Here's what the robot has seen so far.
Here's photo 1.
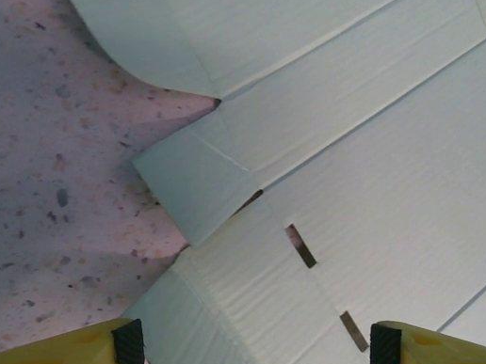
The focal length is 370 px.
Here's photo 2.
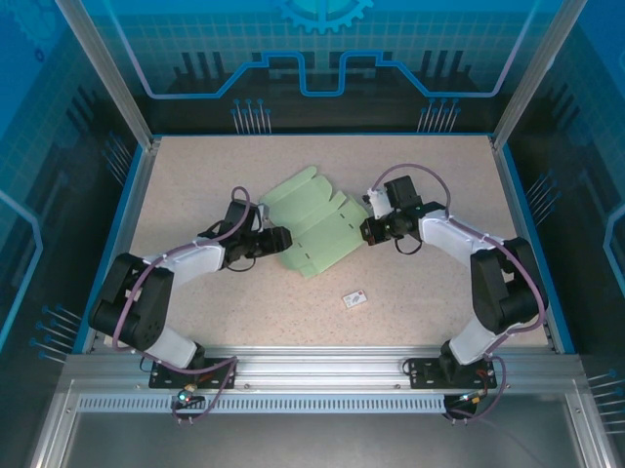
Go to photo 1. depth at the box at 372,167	0.172 m
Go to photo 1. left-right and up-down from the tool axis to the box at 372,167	right: 0.055 m and up: 0.010 m
